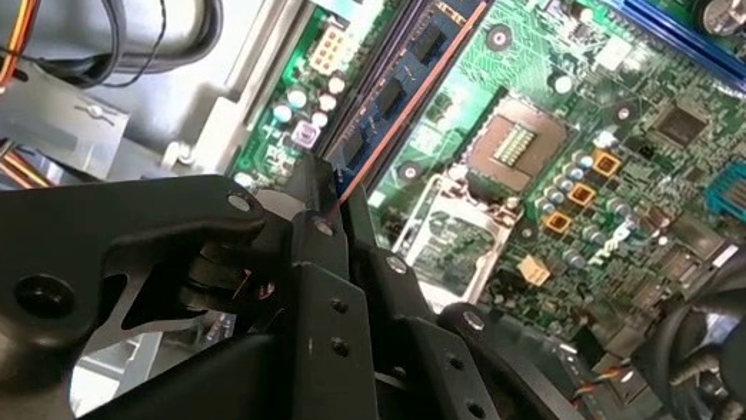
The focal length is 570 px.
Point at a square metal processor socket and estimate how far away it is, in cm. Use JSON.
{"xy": [512, 140], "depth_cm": 27.8}
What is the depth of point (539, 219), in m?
0.299
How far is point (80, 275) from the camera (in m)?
0.073
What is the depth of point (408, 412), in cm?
8.5
